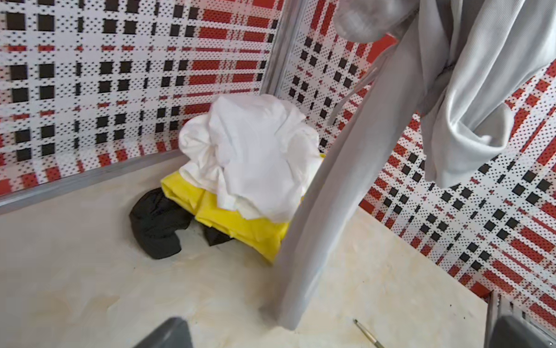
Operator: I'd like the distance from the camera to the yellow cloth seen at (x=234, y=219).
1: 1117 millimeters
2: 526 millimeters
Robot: 2
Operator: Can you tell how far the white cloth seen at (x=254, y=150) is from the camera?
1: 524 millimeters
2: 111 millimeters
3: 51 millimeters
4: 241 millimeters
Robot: 1
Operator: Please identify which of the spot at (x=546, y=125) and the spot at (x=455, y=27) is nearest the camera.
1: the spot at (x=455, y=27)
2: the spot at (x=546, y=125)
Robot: 1
